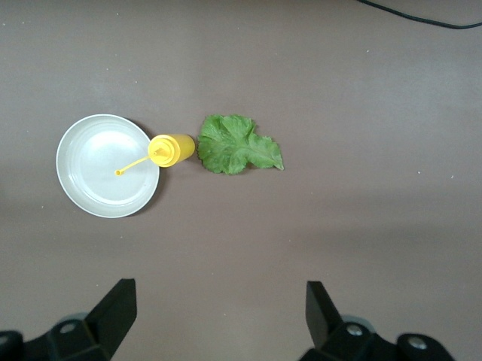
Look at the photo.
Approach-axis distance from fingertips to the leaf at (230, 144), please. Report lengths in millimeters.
398 mm.
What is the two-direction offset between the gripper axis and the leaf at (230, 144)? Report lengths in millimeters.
10 mm to the left / 84 mm up.
